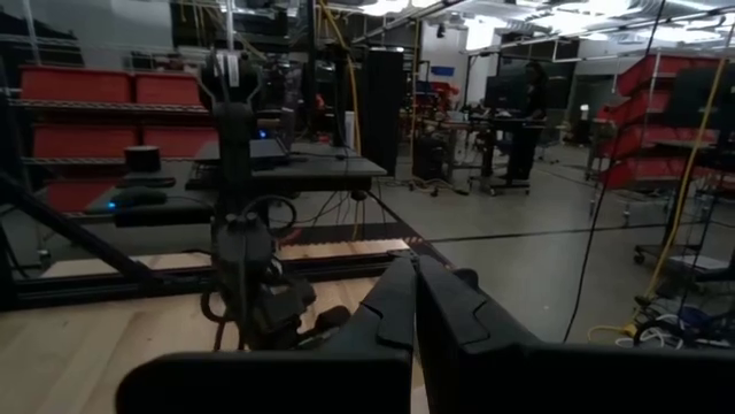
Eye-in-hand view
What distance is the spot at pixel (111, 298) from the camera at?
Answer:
0.64 m, roughly.
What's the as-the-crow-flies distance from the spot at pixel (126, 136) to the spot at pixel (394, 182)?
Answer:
3.17 m
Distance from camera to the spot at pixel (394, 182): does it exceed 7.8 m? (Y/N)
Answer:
N
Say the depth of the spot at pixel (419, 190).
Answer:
Looks like 4.64 m.
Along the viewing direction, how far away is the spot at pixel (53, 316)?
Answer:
I'd estimate 0.59 m.
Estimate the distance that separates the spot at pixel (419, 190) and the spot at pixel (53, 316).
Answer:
Straight line: 4.22 m.
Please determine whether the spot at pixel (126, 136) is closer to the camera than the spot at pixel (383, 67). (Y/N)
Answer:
Y
